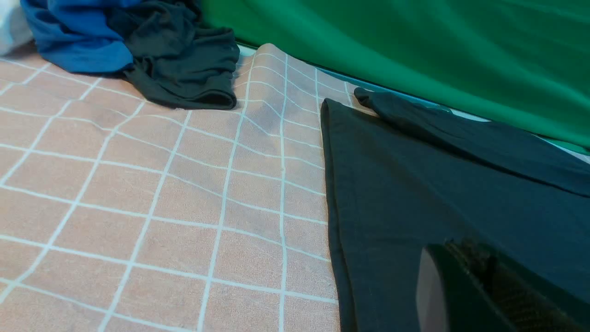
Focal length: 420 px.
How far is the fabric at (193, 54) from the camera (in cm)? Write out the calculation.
Real size ~ 13.0 cm
Edge pixels: (132, 54), (238, 54)
Size in pixels = 238 - 132 = 106 px
Depth = focal length * real size / size in pixels = 420 * 13.0 / 106 = 51.5 cm
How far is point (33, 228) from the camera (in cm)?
26.8
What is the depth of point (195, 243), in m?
0.30
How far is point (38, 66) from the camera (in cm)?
44.2
